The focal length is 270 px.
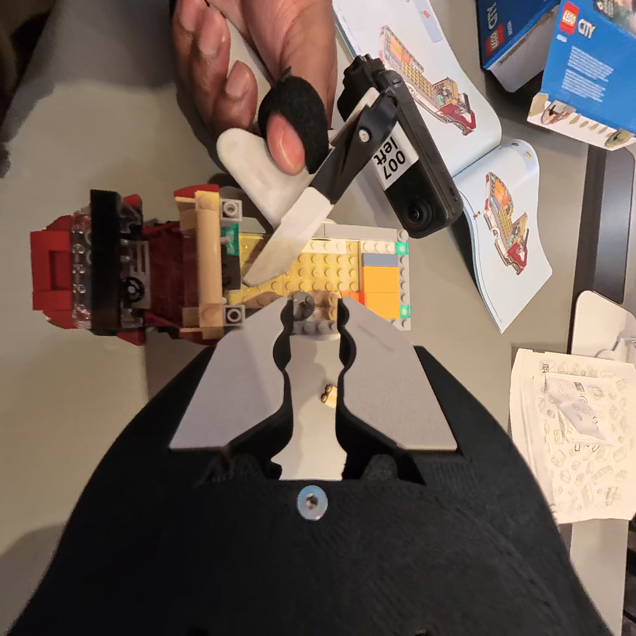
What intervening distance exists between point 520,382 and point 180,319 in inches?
14.07

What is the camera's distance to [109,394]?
167mm

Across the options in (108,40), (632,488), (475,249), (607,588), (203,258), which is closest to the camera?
(203,258)

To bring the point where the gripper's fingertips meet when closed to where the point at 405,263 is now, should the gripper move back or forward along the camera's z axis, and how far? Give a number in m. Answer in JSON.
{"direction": "forward", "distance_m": 0.025}

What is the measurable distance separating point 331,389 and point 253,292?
11.2 cm

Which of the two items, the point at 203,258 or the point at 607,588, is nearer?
the point at 203,258

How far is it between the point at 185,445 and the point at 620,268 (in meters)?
0.613

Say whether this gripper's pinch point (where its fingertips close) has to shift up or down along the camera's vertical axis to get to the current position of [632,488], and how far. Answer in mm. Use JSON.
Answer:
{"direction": "down", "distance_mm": 220}

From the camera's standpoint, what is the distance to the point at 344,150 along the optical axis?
133 mm

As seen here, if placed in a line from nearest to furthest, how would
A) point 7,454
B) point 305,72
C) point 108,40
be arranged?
1. point 305,72
2. point 7,454
3. point 108,40

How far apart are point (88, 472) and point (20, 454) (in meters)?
0.035

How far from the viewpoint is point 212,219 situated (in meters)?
0.093

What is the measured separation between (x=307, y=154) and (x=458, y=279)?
222 mm

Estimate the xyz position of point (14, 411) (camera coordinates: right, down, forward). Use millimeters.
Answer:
(-171, 53, 150)

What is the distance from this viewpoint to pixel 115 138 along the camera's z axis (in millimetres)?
174

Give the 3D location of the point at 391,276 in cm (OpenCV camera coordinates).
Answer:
(4.6, -2.6, 16.7)

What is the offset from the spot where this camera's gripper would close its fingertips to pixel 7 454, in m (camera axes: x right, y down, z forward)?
(-0.172, 0.085, 0.004)

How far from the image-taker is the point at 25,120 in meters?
0.158

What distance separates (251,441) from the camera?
0.217 ft

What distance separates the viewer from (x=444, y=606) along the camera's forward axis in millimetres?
39

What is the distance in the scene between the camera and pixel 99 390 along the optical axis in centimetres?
16.5

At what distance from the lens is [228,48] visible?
0.133 metres

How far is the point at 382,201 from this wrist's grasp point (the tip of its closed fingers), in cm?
16.0

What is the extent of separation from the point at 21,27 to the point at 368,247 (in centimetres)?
23.9

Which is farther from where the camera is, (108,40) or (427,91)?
(427,91)

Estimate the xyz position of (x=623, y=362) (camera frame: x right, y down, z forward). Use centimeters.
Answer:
(39.5, 5.8, 34.5)
